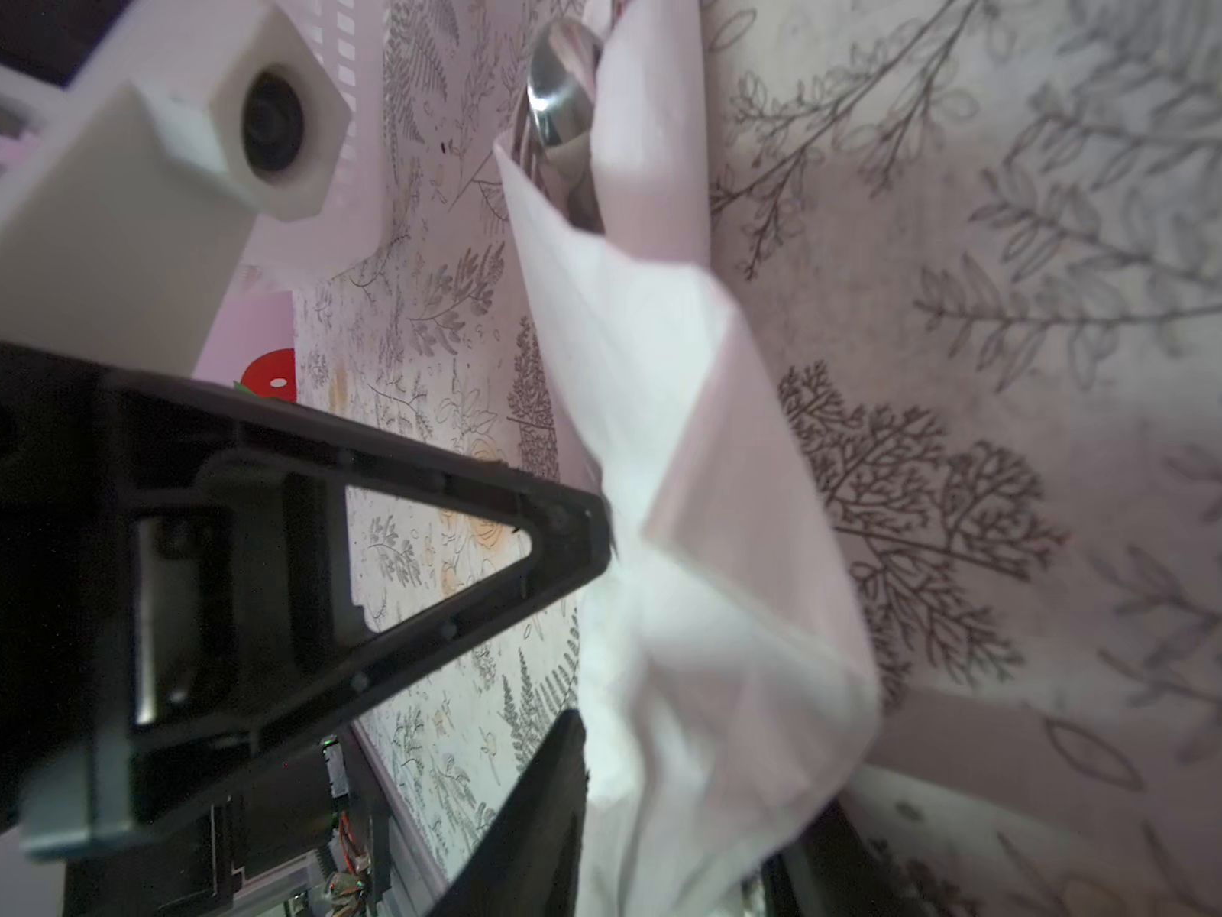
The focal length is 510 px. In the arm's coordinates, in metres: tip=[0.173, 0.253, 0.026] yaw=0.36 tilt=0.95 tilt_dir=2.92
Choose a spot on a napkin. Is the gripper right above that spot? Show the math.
Napkin: pixel (748, 769)
Where the gripper would land: (725, 709)
Gap right in the image ≈ 0.017 m
Gap up in the image ≈ 0.002 m
Image right, in the arm's axes = (cos(yaw), sin(yaw)) = (cos(0.36), sin(0.36)) = (0.936, 0.352)
Image up, in the arm's axes = (-sin(yaw), cos(yaw)) = (-0.352, 0.936)
Move = gap right * image right + gap up * image up = 0.017 * (0.936, 0.352) + 0.002 * (-0.352, 0.936) = (0.015, 0.008) m
Target = tip + move = (0.173, 0.253) + (0.015, 0.008) = (0.188, 0.261) m
Distance to move = sqrt(0.015^2 + 0.008^2) = 0.017 m
Lined up (within 0.02 m)? 0.017 < 0.02, so yes
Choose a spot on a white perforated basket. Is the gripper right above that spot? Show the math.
White perforated basket: pixel (350, 46)
Where the gripper would land: (725, 709)
Gap right in the image ≈ -0.206 m
Gap up in the image ≈ 0.224 m
Image right, in the arm's axes = (cos(yaw), sin(yaw)) = (cos(0.36), sin(0.36)) = (0.936, 0.352)
Image up, in the arm's axes = (-sin(yaw), cos(yaw)) = (-0.352, 0.936)
Move = gap right * image right + gap up * image up = -0.206 * (0.936, 0.352) + 0.224 * (-0.352, 0.936) = (-0.272, 0.137) m
Target = tip + move = (0.173, 0.253) + (-0.272, 0.137) = (-0.099, 0.390) m
Distance to move = sqrt((-0.272)^2 + 0.137^2) = 0.305 m
Lined up (within 0.02 m)? 0.305 >= 0.02, so no
